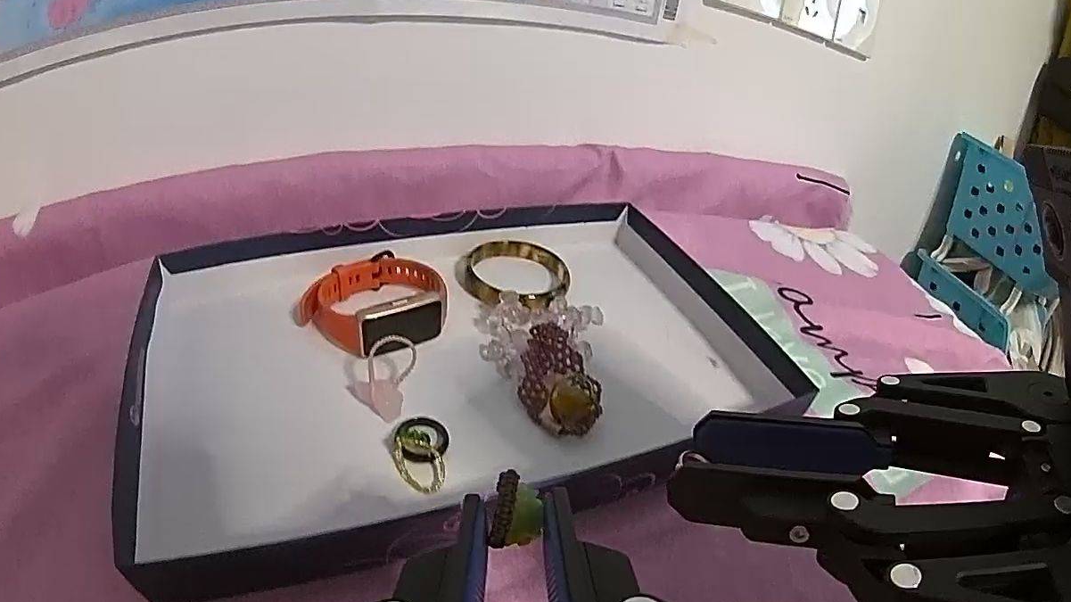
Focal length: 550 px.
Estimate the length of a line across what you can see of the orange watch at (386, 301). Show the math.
True span ~ 7.7 cm
Edge pixels: (298, 322), (445, 287)
Apparent span = sqrt((445 - 298)**2 + (322 - 287)**2) = 151 px
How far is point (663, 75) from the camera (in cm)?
38.8
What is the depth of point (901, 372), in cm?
31.1
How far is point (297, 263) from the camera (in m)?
0.28
